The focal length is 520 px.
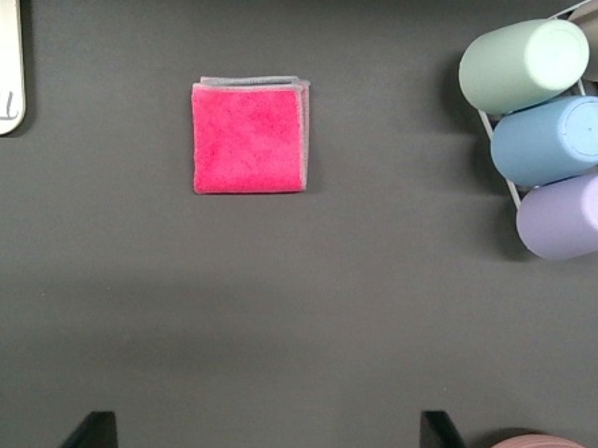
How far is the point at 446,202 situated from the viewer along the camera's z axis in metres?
0.574

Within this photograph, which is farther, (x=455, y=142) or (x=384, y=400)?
(x=384, y=400)

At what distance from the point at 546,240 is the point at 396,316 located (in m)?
0.187

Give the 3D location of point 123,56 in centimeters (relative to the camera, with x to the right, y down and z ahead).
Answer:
(-18.8, -18.0, 56.0)

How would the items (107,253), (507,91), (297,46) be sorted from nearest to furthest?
(507,91) < (297,46) < (107,253)

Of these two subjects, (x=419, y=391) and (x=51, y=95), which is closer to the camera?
(x=51, y=95)

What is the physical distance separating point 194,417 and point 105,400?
0.368 ft

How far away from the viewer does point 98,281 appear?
598 mm

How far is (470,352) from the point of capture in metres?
0.598

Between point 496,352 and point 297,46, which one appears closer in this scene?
point 297,46

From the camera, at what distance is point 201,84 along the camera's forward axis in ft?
1.796

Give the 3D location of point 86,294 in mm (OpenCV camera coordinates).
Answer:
(-250, 84, 601)

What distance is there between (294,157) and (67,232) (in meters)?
0.276

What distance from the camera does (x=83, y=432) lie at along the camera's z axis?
0.438ft

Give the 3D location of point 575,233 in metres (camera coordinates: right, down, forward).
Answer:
(0.235, 0.008, 0.440)

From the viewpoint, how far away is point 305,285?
591 millimetres

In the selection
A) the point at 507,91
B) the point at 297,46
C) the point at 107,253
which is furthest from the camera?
the point at 107,253

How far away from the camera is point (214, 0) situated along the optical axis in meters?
0.550

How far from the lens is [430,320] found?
0.593m

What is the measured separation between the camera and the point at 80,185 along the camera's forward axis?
58.1 cm

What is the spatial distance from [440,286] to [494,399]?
15.4 cm

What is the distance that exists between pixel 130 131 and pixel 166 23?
0.121 meters

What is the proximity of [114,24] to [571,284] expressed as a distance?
0.579 metres
